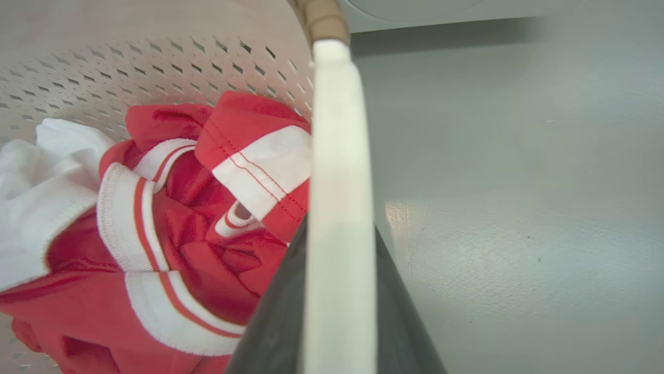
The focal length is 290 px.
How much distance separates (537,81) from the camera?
0.665 feet

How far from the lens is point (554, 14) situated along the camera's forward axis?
0.692 ft

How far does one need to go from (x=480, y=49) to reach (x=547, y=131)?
0.080 m

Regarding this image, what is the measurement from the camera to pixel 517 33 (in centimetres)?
21.6

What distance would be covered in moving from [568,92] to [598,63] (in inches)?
1.26

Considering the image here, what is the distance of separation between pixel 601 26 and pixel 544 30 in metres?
0.040

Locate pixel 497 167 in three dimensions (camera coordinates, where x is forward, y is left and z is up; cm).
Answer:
(19.5, -11.5, 1.4)

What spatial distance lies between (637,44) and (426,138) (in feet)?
0.537

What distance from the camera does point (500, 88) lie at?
0.207 metres

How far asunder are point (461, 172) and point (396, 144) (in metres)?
0.050

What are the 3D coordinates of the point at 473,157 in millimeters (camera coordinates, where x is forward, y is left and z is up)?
(201, -100, 21)

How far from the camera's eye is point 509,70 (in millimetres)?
209

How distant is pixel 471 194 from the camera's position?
0.195 meters

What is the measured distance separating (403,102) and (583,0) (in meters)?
0.155

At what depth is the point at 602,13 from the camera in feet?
0.665

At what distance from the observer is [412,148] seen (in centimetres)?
21.2

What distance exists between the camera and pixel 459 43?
0.733 feet

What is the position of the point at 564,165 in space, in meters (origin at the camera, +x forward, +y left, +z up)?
(0.186, -0.158, 0.015)
